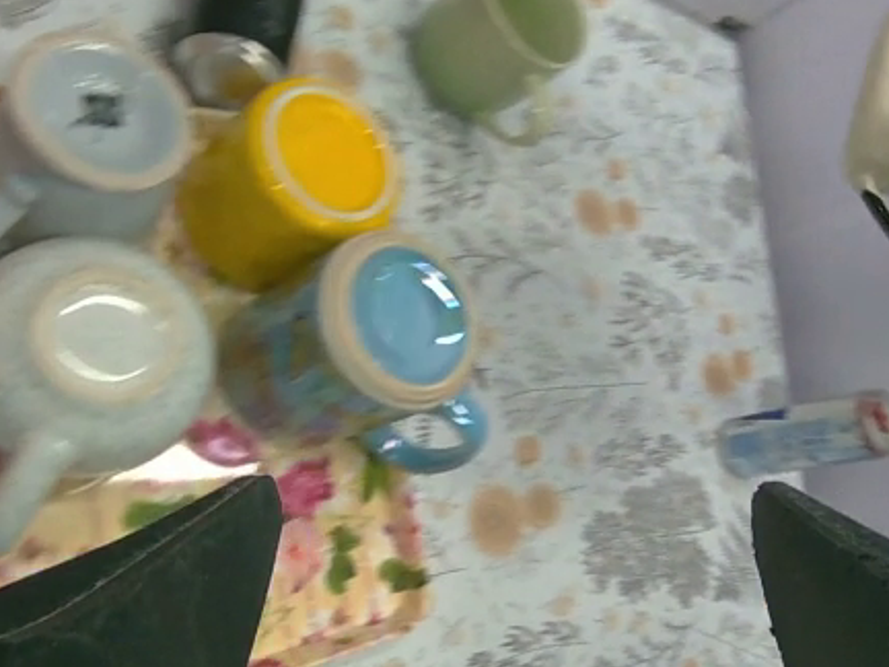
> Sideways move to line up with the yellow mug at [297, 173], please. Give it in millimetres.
Left: 103 millimetres
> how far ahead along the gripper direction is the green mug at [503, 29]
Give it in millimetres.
401 millimetres
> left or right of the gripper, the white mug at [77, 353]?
Left
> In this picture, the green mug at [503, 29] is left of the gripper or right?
Left
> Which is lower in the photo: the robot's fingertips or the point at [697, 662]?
The point at [697, 662]
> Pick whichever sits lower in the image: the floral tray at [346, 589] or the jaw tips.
The floral tray at [346, 589]
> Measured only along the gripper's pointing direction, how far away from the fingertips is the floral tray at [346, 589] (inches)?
4.8 inches
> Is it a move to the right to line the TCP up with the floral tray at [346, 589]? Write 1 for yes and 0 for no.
0
